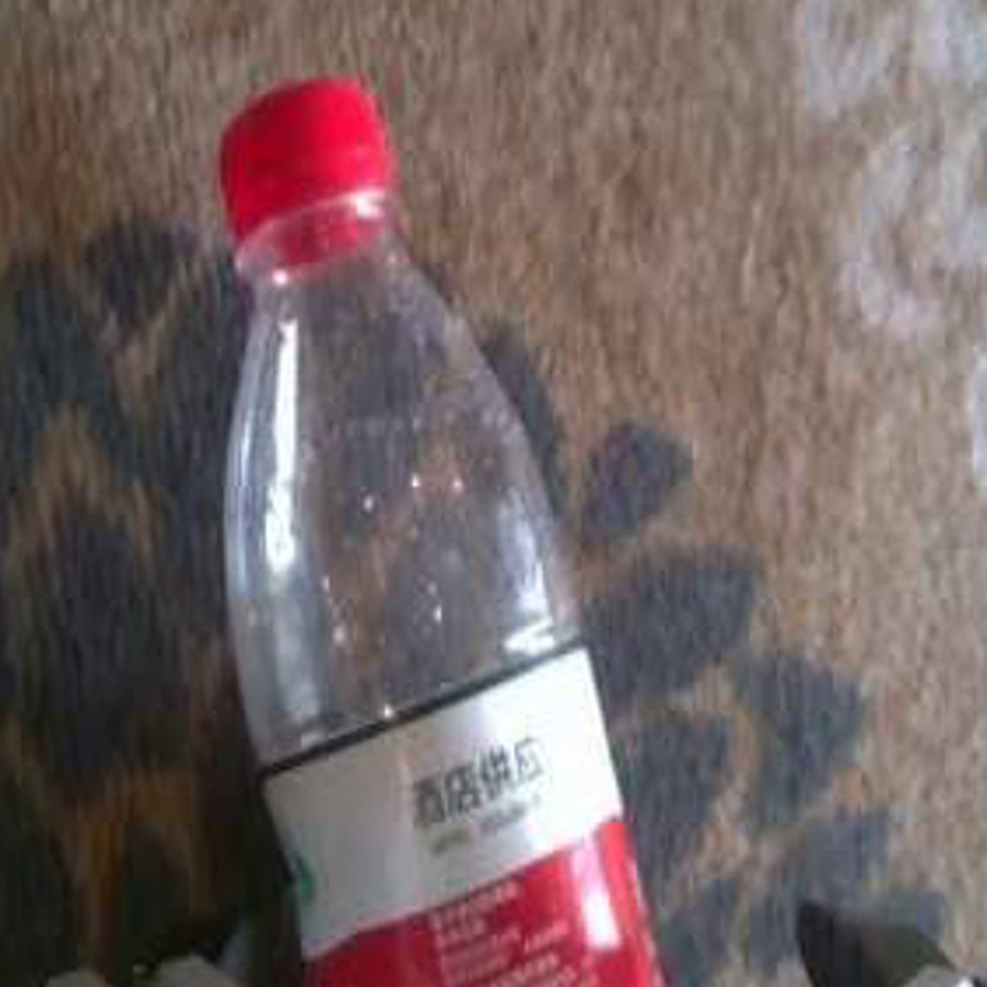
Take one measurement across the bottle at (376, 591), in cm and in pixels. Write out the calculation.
Real span: about 5.8 cm
Edge pixels: (232, 624), (560, 550)
Apparent span = sqrt((560 - 232)^2 + (624 - 550)^2) = 336 px
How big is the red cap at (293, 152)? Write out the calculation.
Real span: about 3.0 cm
Edge pixels: (222, 177), (381, 122)
Apparent span = sqrt((381 - 222)^2 + (177 - 122)^2) = 168 px
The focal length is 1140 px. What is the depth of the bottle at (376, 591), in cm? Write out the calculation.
Depth = focal length * real span / apparent span = 1140 * 5.8 / 336 = 19.7 cm
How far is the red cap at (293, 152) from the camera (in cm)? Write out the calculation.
Depth = focal length * real span / apparent span = 1140 * 3.0 / 168 = 20.4 cm
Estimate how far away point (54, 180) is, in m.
0.225
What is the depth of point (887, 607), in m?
0.290
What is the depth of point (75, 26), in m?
0.230
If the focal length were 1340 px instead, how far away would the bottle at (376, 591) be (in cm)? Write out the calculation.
Depth = focal length * real span / apparent span = 1340 * 5.8 / 336 = 23.1 cm
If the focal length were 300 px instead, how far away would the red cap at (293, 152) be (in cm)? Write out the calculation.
Depth = focal length * real span / apparent span = 300 * 3.0 / 168 = 5.4 cm
